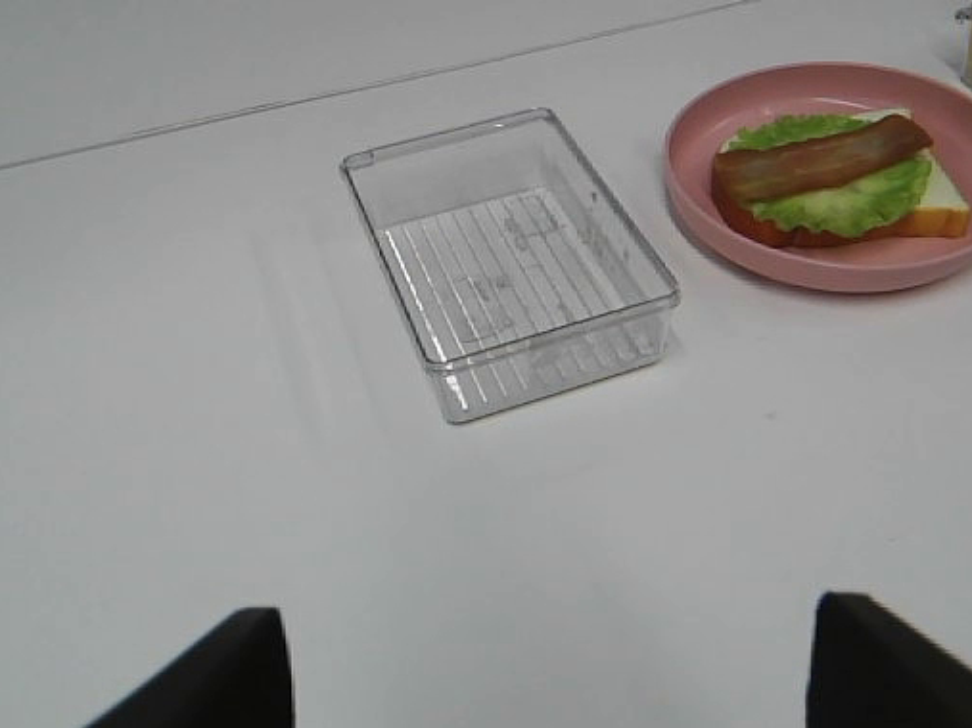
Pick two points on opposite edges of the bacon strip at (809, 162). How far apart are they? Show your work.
Physical size ≈ 12.7 cm
Edge pixels: (716, 183), (928, 136)
Apparent size = √((928 − 716)² + (183 − 136)²) = 217 px
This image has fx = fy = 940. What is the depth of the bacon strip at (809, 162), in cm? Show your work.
Depth = focal length × physical size ÷ apparent size = 940 × 12.7 ÷ 217 = 55.0 cm
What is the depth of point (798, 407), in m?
0.474
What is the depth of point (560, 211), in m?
0.587
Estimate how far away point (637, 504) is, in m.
0.438
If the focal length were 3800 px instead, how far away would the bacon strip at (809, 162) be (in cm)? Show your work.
Depth = focal length × physical size ÷ apparent size = 3800 × 12.7 ÷ 217 = 222.4 cm
